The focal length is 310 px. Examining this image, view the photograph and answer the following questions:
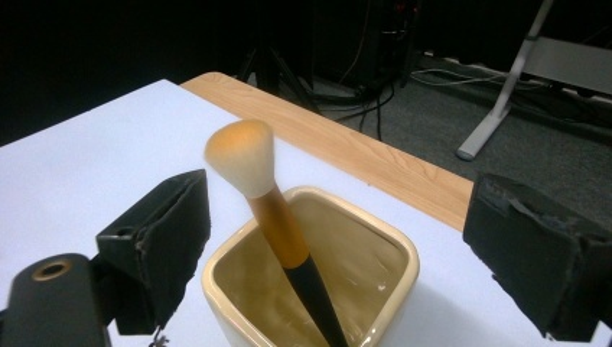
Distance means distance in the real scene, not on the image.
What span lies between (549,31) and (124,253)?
1820mm

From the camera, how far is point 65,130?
42.1cm

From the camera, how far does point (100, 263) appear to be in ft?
0.208

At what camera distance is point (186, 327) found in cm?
23.2

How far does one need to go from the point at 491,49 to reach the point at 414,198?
1.866m

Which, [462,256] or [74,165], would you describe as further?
[74,165]

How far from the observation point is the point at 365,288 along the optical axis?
0.204 meters

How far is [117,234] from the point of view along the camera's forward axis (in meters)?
0.062

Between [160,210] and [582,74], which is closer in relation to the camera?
[160,210]

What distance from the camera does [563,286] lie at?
6.3cm

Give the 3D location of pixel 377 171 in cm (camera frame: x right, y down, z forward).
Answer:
(8.7, -0.2, 38.1)

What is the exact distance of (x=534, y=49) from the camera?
4.132 ft

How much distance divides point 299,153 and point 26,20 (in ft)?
2.419

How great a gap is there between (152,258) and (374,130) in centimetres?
149.4

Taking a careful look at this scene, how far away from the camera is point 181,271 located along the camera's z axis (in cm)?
7.8

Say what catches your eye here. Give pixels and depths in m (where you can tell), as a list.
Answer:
- cup (390, 282)
- brush (253, 166): 0.130 m

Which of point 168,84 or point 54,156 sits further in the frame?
point 168,84

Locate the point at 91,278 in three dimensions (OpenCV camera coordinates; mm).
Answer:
(-39, 19, 57)
